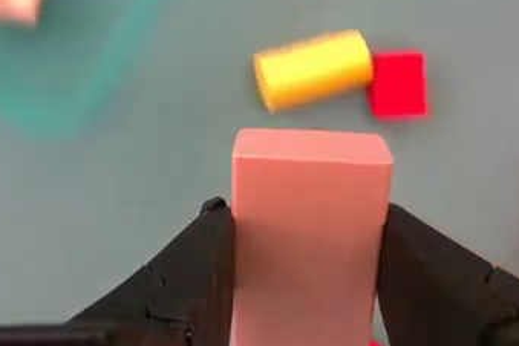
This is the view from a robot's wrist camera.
End to end, the yellow block at (314, 69) spans about 6.4 centimetres.
The z-distance from the camera to the teal tray is 27.8 centimetres.
For the yellow block at (314, 69), the width is 3.3 centimetres.
The true width of the red block at (397, 89) is 3.3 centimetres.
Relative to the camera, the red block at (397, 89) sits at a depth of 28.5 centimetres.
The z-distance from the camera to the yellow block at (314, 69) is 27.1 centimetres.
